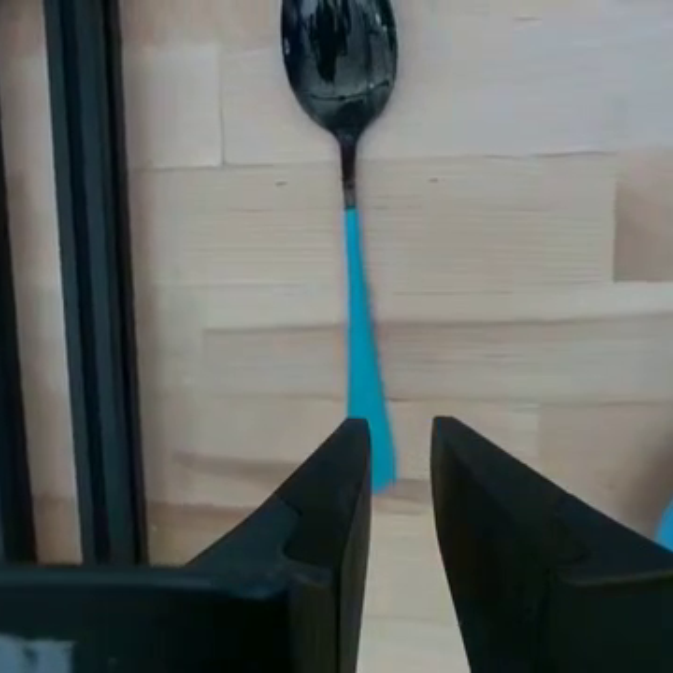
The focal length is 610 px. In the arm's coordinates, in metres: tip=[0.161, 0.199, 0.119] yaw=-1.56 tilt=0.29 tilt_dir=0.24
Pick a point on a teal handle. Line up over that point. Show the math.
Teal handle: at (367, 400)
Spot straight below the gripper: (388, 369)
Gap right in the image ≈ -0.008 m
Gap up in the image ≈ -0.013 m
Image right, in the arm's axes = (cos(yaw), sin(yaw)) = (cos(-1.56), sin(-1.56)) = (0.011, -1.000)
Image up, in the arm's axes = (-sin(yaw), cos(yaw)) = (1.000, 0.011)
Move = gap right × image right + gap up × image up = -0.008 × (0.011, -1.000) + (-0.013) × (1.000, 0.011) = (-0.013, 0.008) m
New position = tip + move = (0.161, 0.199) + (-0.013, 0.008) = (0.148, 0.207) m
Distance to move = √((-0.013)² + 0.008²) = 0.015 m
Lined up before the move (within 0.02 m)? 0.015 < 0.02, so yes
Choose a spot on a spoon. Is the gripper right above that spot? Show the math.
Spoon: at (339, 30)
Spot straight below the gripper: (388, 369)
Gap right in the image ≈ -0.017 m
Gap up in the image ≈ 0.121 m
Image right, in the arm's axes = (cos(yaw), sin(yaw)) = (cos(-1.56), sin(-1.56)) = (0.011, -1.000)
Image up, in the arm's axes = (-sin(yaw), cos(yaw)) = (1.000, 0.011)
Move = gap right × image right + gap up × image up = -0.017 × (0.011, -1.000) + 0.121 × (1.000, 0.011) = (0.121, 0.018) m
New position = tip + move = (0.161, 0.199) + (0.121, 0.018) = (0.282, 0.217) m
Distance to move = √(0.121² + 0.018²) = 0.122 m
Lined up (within 0.02 m)? 0.122 ≥ 0.02, so no
